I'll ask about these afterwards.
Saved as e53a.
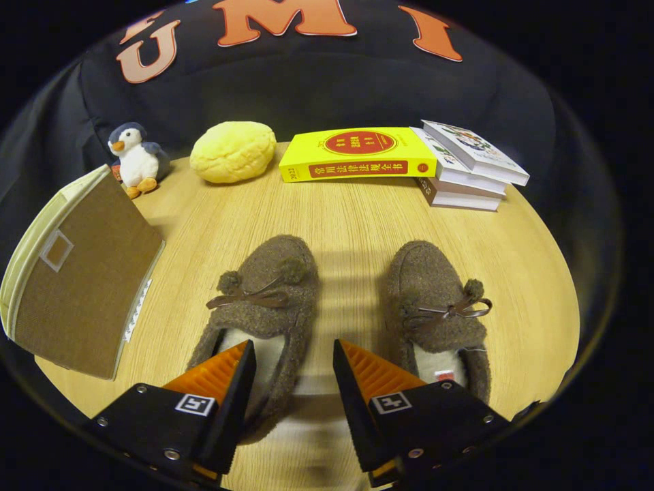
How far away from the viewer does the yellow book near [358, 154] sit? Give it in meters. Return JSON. {"result_m": 0.34}
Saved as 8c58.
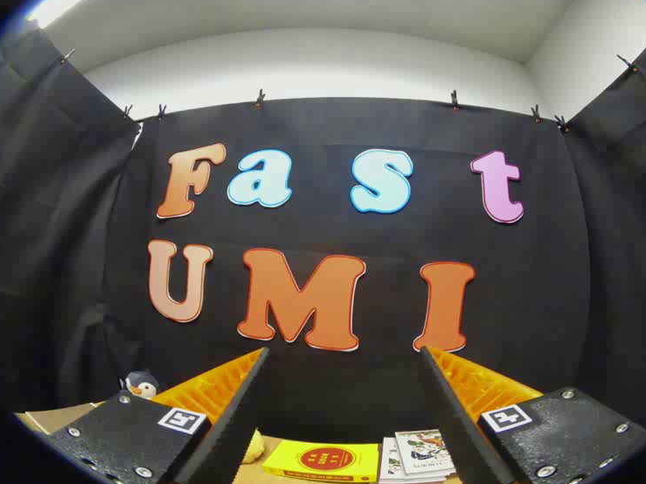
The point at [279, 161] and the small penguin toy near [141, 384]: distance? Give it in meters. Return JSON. {"result_m": 0.92}
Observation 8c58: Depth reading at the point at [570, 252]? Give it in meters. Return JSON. {"result_m": 0.70}
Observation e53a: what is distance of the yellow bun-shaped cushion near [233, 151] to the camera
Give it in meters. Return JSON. {"result_m": 0.32}
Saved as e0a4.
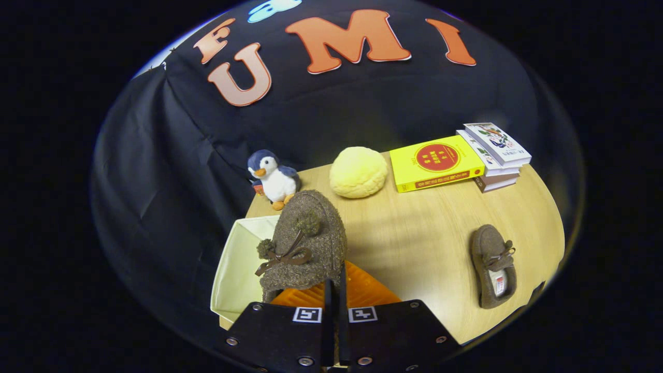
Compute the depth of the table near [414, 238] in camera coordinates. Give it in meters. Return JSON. {"result_m": 0.36}
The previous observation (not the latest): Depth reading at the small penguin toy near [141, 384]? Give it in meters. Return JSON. {"result_m": 0.57}
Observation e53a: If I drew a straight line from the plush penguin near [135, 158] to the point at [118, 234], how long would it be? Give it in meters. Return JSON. {"result_m": 0.32}
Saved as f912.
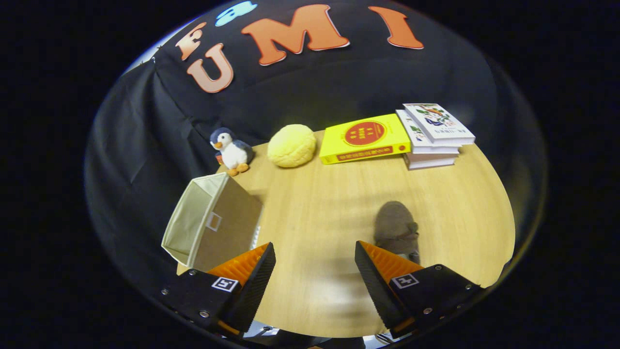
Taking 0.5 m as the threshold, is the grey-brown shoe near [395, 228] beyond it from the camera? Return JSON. {"result": false}
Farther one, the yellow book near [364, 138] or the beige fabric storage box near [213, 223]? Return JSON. {"result": "yellow book"}
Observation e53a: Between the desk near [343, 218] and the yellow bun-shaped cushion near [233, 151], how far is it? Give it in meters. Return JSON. {"result_m": 0.23}
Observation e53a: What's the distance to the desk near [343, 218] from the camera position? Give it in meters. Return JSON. {"result_m": 0.32}
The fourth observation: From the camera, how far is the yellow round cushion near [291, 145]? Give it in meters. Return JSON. {"result_m": 0.46}
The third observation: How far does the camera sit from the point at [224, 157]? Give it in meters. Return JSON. {"result_m": 0.81}
